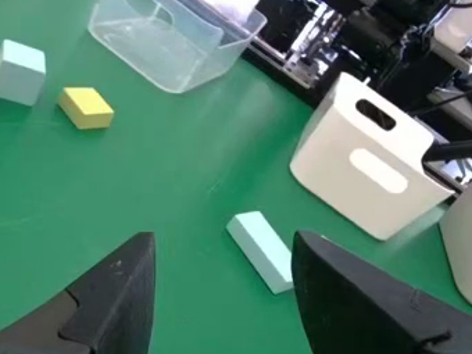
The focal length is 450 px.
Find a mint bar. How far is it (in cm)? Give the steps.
Position in the image: (261, 249)
Opposite edges: (250, 262), (281, 239)
Apparent size = sqrt((281 - 250)^2 + (262 - 239)^2) = 39 px
Real size: about 3.0 cm
Distance from the camera = focal length * real size / apparent size = 450 * 3.0 / 39 = 34.6 cm
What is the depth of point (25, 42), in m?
0.395
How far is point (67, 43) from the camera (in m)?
0.433
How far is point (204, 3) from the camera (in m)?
0.585
